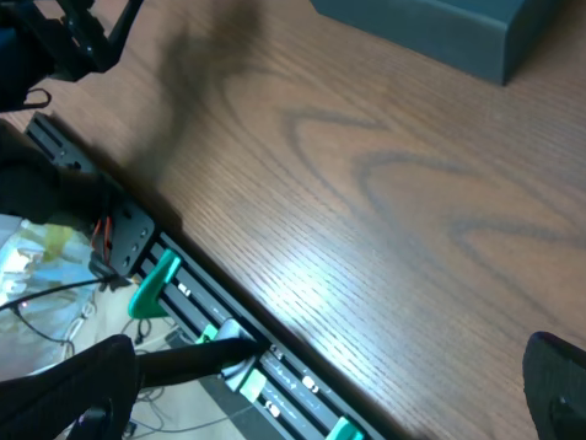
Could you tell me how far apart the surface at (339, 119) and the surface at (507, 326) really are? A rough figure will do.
roughly 23 centimeters
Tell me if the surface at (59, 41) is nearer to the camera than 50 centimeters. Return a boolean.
true
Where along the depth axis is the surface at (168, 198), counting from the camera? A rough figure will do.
roughly 46 centimeters
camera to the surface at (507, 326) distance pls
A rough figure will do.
roughly 28 centimeters
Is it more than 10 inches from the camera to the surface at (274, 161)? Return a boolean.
true
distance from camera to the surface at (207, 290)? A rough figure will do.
roughly 39 centimeters
